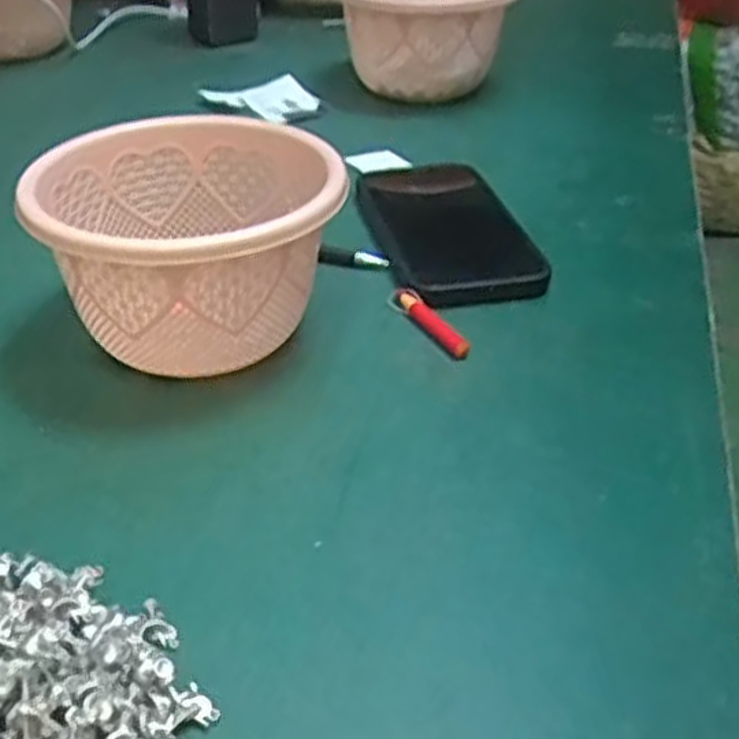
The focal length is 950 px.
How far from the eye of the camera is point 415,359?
461 millimetres

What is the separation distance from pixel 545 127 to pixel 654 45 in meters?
0.224

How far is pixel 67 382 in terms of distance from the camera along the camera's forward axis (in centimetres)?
43.7

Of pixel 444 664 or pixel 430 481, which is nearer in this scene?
pixel 444 664

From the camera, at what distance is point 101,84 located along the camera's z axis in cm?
76.9

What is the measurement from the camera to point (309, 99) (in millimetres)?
718

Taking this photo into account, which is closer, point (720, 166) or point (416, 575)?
point (416, 575)

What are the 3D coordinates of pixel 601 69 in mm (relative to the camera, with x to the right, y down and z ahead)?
(216, -280, 889)

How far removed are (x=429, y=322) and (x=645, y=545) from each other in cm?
15.8

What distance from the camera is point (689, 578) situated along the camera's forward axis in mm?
357

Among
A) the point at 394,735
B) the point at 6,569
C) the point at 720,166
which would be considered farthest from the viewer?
the point at 720,166

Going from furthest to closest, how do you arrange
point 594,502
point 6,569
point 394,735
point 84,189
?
point 84,189 → point 594,502 → point 6,569 → point 394,735

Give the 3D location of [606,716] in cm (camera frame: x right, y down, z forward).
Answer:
(7.5, 10.9, 30.8)

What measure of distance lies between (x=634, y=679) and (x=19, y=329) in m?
0.326

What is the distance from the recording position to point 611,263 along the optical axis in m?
0.547

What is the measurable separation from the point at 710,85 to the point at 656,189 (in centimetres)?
138.5

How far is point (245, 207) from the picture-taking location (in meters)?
0.496

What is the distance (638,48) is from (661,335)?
45.2 centimetres

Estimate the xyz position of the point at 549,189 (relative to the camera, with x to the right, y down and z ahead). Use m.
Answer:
(0.114, -0.114, 0.607)

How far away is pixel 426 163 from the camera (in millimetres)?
636

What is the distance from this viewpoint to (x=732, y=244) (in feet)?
7.117

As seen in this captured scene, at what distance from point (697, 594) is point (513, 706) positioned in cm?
8.6

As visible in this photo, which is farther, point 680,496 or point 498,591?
point 680,496
